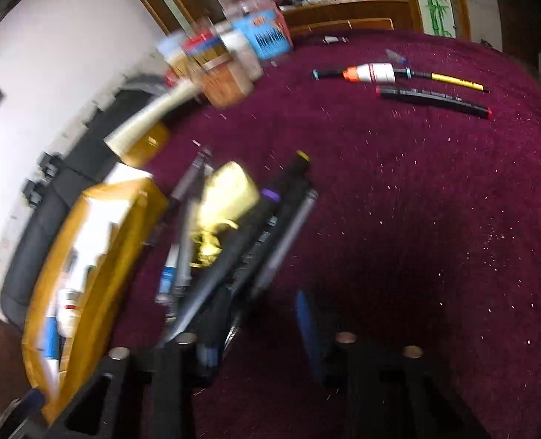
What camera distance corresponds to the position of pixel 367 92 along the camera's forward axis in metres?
0.235

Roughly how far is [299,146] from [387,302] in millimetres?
163

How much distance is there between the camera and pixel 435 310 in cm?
9.6

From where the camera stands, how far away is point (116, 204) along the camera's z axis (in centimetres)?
29.3

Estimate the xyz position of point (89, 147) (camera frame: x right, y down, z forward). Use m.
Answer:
(-1.003, -0.429, 0.922)

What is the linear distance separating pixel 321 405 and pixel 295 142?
8.71 inches

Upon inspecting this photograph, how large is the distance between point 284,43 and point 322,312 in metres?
0.501

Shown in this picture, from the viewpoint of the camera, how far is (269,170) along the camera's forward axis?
0.690 ft

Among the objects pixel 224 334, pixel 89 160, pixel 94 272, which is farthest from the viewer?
pixel 89 160

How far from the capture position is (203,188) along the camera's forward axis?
192 millimetres

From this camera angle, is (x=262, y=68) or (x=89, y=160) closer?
(x=262, y=68)

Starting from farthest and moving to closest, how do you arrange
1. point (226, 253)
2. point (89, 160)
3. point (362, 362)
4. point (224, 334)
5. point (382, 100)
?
point (89, 160)
point (382, 100)
point (226, 253)
point (224, 334)
point (362, 362)

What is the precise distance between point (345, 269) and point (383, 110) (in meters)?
0.185

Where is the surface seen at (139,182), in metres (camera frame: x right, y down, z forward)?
(-0.150, -0.045, 0.228)

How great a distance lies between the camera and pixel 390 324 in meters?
0.104

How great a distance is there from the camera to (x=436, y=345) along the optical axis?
0.085 m

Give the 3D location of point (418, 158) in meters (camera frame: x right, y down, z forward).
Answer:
(0.125, -0.053, 0.157)

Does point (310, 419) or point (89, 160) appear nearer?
point (310, 419)

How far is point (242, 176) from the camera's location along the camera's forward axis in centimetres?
17.9

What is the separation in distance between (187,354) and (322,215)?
0.417ft

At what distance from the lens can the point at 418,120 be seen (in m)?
0.181

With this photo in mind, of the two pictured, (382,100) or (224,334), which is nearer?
(224,334)

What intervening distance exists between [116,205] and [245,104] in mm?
256
